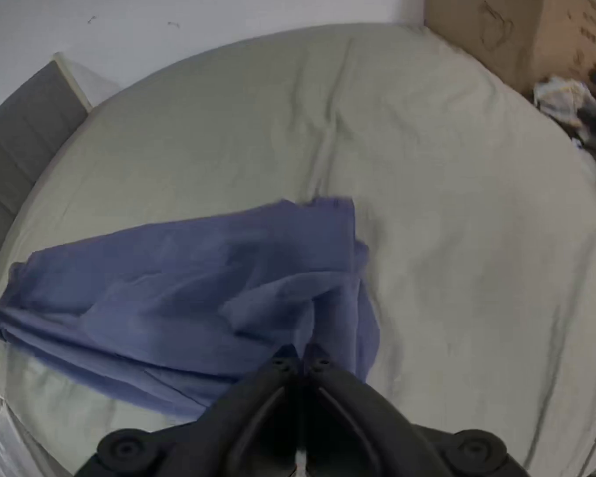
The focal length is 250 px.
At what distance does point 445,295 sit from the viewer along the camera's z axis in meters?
0.166

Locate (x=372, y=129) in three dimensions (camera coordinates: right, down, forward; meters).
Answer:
(0.091, -0.134, 0.280)

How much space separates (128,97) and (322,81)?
74.5cm

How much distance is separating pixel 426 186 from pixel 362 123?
123mm

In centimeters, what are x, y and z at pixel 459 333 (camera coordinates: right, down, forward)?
(11.7, 6.8, 14.8)

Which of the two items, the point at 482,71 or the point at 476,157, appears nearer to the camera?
the point at 476,157

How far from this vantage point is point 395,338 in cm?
15.6

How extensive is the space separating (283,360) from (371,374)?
0.290 feet

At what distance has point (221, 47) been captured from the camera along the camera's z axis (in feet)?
2.343

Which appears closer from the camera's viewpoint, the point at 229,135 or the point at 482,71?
the point at 229,135

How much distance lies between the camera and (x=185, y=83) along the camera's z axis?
530mm

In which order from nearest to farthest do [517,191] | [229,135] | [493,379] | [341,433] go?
[341,433]
[493,379]
[517,191]
[229,135]

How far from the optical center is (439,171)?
23.1 cm

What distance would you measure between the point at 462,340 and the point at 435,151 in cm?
20.5

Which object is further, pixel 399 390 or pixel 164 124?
pixel 164 124

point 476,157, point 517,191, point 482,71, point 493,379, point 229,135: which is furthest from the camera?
point 482,71

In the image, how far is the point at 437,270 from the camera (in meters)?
0.178

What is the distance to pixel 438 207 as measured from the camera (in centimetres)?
20.9

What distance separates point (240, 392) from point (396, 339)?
0.405 ft

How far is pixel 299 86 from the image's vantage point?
37.5 cm

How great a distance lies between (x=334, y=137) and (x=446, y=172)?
5.24 inches

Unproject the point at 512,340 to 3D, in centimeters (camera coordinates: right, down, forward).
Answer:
(16.3, 7.6, 13.2)

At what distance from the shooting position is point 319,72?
0.401 m
